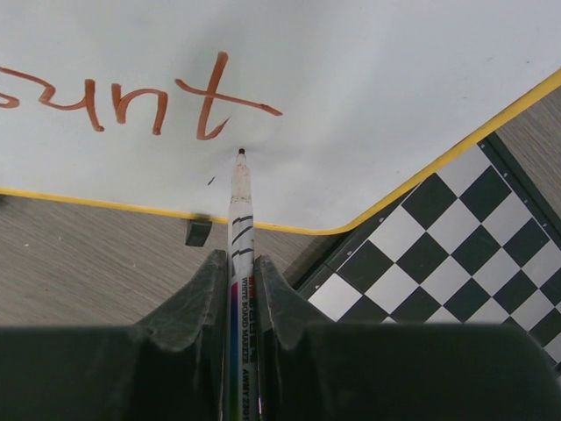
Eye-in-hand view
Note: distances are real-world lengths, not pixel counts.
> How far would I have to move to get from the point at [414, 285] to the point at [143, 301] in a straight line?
225 millimetres.
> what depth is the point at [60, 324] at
281 millimetres.
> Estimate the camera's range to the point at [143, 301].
293 millimetres.
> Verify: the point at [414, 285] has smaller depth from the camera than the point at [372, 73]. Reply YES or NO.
NO.
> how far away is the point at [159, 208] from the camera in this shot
241 millimetres.
